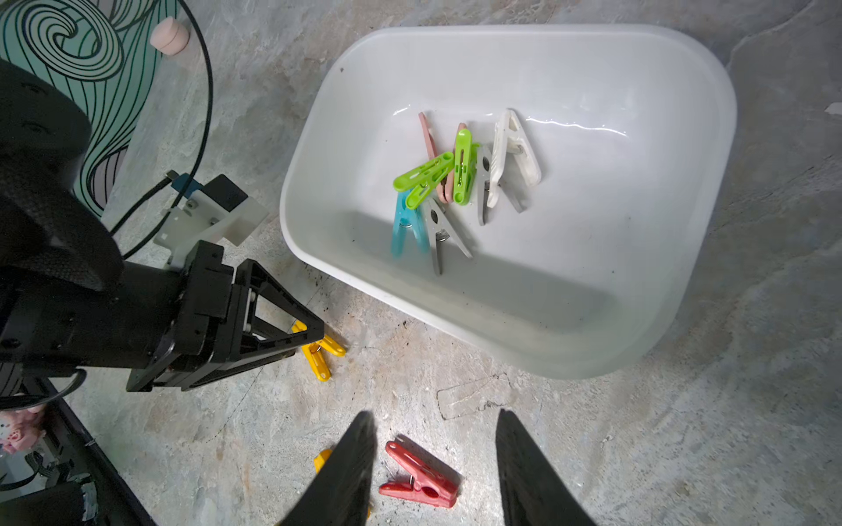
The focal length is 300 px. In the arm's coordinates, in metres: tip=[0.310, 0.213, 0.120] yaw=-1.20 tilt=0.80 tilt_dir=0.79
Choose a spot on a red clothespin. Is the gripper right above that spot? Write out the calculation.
Red clothespin: pixel (428, 488)
Spot straight below the gripper: (494, 383)
Error right in the image ≈ -0.047 m
Error up in the image ≈ -0.065 m
Image right, in the arm's axes = (cos(yaw), sin(yaw)) = (cos(-1.20), sin(-1.20)) = (0.362, -0.932)
Image up, in the arm's axes = (-sin(yaw), cos(yaw)) = (0.932, 0.362)
Move = error right × image right + error up × image up = -0.047 × (0.362, -0.932) + (-0.065) × (0.932, 0.362) = (-0.078, 0.020) m
Goal = tip + move = (0.310, 0.213) + (-0.078, 0.020) = (0.232, 0.233) m
Distance to move = √((-0.078)² + 0.020²) = 0.081 m
Lined up (within 0.02 m)? 0.081 ≥ 0.02, so no
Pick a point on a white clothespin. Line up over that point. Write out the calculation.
White clothespin: pixel (510, 136)
Spot straight below the gripper: (494, 383)
Error right in the image ≈ 0.021 m
Error up in the image ≈ 0.160 m
Image right, in the arm's axes = (cos(yaw), sin(yaw)) = (cos(-1.20), sin(-1.20)) = (0.362, -0.932)
Image up, in the arm's axes = (-sin(yaw), cos(yaw)) = (0.932, 0.362)
Move = error right × image right + error up × image up = 0.021 × (0.362, -0.932) + 0.160 × (0.932, 0.362) = (0.157, 0.038) m
Goal = tip + move = (0.310, 0.213) + (0.157, 0.038) = (0.467, 0.251) m
Distance to move = √(0.157² + 0.038²) = 0.162 m
Lined up before the move (within 0.02 m)? 0.162 ≥ 0.02, so no
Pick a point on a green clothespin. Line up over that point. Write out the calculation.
Green clothespin: pixel (466, 148)
Spot straight below the gripper: (494, 383)
Error right in the image ≈ -0.008 m
Error up in the image ≈ 0.151 m
Image right, in the arm's axes = (cos(yaw), sin(yaw)) = (cos(-1.20), sin(-1.20)) = (0.362, -0.932)
Image up, in the arm's axes = (-sin(yaw), cos(yaw)) = (0.932, 0.362)
Move = error right × image right + error up × image up = -0.008 × (0.362, -0.932) + 0.151 × (0.932, 0.362) = (0.138, 0.062) m
Goal = tip + move = (0.310, 0.213) + (0.138, 0.062) = (0.448, 0.275) m
Distance to move = √(0.138² + 0.062²) = 0.151 m
Lined up before the move (within 0.02 m)? 0.151 ≥ 0.02, so no
